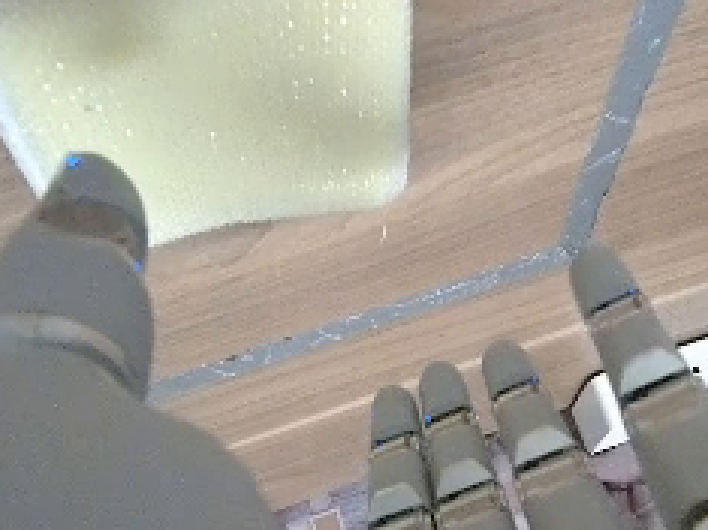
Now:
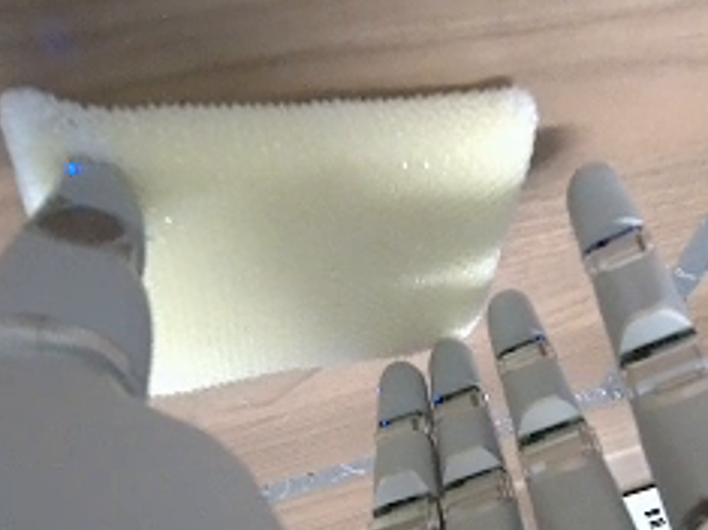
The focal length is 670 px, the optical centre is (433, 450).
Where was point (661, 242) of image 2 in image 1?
[582, 84]
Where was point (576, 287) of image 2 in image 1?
[506, 135]
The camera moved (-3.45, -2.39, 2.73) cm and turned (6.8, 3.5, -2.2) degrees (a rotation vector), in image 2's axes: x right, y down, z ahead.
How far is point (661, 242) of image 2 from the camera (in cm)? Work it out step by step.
In image 1: (582, 84)
Lens distortion: small, but non-square pixels can throw off triangulation
Estimated depth ≈ 22.2 cm
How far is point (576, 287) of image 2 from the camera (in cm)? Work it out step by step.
In image 1: (506, 135)
Lens distortion: small, but non-square pixels can throw off triangulation
Estimated depth ≈ 23.0 cm
